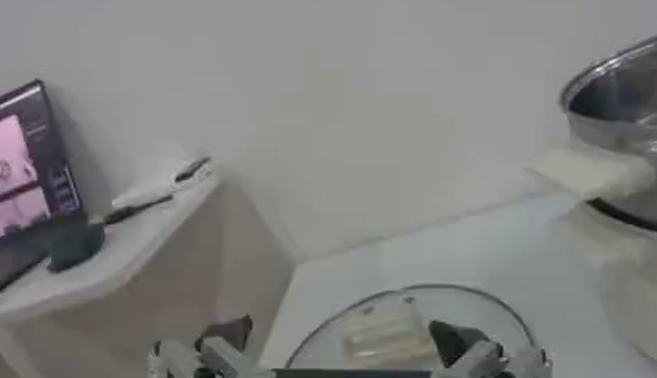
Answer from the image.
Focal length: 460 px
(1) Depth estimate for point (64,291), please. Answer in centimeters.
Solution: 48.4
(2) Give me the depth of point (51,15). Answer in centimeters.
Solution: 75.2
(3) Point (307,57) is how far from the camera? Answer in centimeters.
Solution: 70.5
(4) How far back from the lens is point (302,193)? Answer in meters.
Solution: 0.783
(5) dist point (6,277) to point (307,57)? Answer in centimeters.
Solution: 53.2
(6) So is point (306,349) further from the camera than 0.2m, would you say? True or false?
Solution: true
